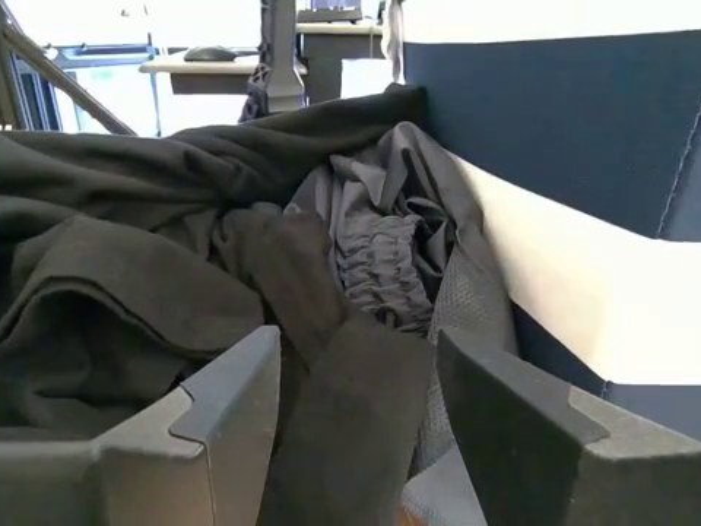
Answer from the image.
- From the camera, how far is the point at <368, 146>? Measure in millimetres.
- Around 319 mm.
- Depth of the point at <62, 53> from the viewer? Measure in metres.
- Around 2.751 m.
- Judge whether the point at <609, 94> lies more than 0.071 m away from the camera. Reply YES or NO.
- YES.
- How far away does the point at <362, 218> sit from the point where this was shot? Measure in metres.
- Around 0.272 m.
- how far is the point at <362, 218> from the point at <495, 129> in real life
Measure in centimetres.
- Around 8.3 cm.
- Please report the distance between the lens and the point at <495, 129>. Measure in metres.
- Around 0.237 m.
